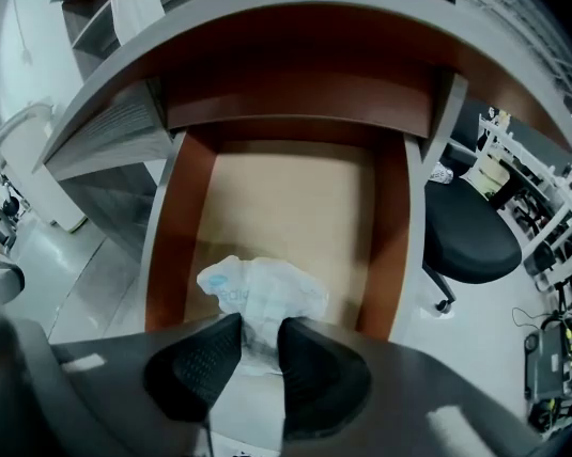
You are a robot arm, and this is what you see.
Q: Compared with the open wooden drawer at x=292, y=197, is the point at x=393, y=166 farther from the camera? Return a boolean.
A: False
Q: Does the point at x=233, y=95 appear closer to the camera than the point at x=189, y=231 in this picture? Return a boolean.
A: True
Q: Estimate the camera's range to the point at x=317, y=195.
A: 150 mm
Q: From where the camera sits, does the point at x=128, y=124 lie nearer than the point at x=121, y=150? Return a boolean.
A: True
